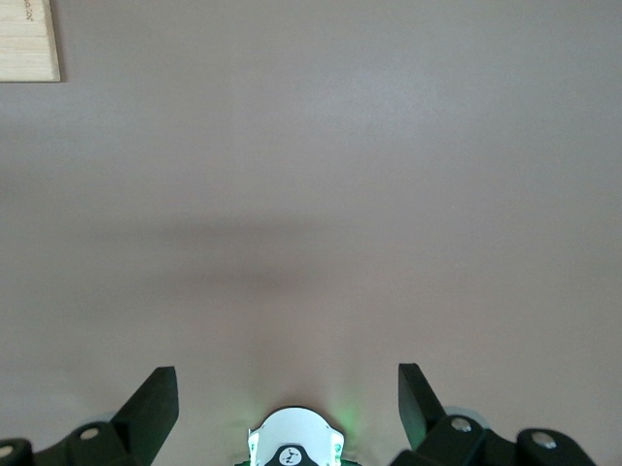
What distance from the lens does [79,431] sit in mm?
106

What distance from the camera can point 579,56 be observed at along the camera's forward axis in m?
0.58

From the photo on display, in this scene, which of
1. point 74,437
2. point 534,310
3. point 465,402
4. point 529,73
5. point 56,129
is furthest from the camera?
point 465,402

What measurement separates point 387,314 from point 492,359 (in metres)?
0.22

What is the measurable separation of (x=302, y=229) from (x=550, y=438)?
56.8 cm

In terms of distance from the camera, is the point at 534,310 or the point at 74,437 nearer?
the point at 74,437

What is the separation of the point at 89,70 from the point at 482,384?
2.908 ft

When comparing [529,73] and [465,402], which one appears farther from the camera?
[465,402]

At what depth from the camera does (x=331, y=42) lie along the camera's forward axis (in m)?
0.58

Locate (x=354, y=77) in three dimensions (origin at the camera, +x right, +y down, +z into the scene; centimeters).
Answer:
(6.5, -25.0, 59.5)

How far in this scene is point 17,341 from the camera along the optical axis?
71.8 centimetres

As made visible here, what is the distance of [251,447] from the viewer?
731mm

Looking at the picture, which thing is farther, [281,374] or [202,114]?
[281,374]

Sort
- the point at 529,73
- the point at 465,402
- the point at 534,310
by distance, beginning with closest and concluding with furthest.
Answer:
the point at 529,73 < the point at 534,310 < the point at 465,402

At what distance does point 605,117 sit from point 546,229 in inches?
7.74

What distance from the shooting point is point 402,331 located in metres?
0.69

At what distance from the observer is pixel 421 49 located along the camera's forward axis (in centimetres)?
58.3

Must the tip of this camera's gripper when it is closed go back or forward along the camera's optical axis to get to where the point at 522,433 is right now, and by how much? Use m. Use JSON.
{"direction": "back", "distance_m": 0.063}

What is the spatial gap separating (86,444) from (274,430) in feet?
2.23

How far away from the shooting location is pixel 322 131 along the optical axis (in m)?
0.61

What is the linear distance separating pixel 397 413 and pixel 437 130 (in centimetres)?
53.4

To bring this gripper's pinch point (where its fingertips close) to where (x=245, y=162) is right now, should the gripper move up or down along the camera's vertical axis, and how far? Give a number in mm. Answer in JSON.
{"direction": "up", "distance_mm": 180}

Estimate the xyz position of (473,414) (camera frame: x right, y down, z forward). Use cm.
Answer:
(31.2, 35.0, 72.7)

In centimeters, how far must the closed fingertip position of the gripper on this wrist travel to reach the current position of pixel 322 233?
49.5

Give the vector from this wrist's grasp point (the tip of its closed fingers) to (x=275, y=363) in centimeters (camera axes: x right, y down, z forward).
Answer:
(-6.1, 18.6, 55.0)

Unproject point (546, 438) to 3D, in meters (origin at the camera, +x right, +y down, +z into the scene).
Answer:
(0.060, 0.052, 0.095)

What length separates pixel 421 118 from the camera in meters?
0.61
